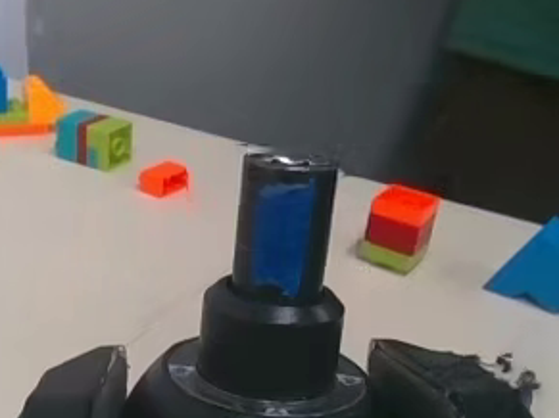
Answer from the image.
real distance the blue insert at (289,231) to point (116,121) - 52 cm
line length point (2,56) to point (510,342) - 63 cm
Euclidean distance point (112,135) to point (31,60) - 34 cm
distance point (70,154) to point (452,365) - 52 cm
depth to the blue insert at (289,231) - 8 cm
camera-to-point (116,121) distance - 58 cm
